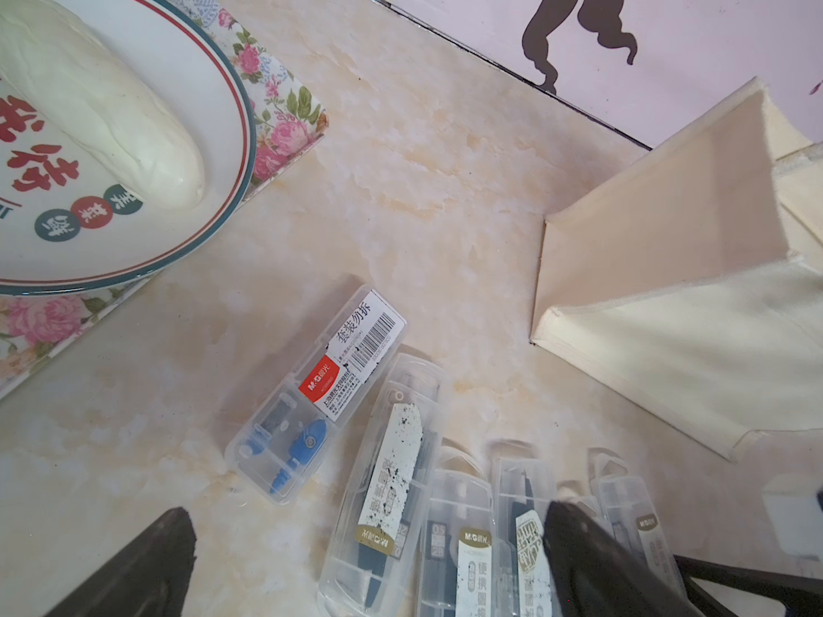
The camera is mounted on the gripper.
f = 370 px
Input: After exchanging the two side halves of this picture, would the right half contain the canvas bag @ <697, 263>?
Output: no
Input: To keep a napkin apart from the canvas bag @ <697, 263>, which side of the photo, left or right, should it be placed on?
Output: left
